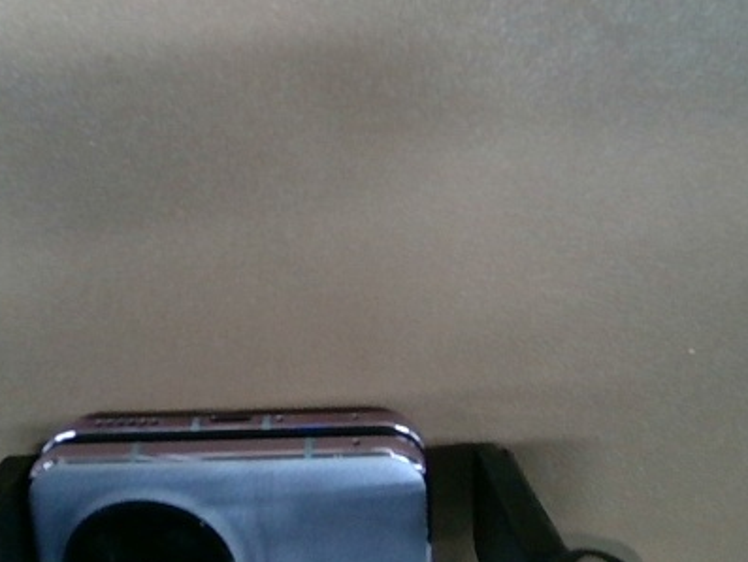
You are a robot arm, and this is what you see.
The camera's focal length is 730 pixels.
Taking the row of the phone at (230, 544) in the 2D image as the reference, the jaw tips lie above it.
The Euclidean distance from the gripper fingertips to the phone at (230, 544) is 4 cm.
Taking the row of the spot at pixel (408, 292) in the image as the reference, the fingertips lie below it.
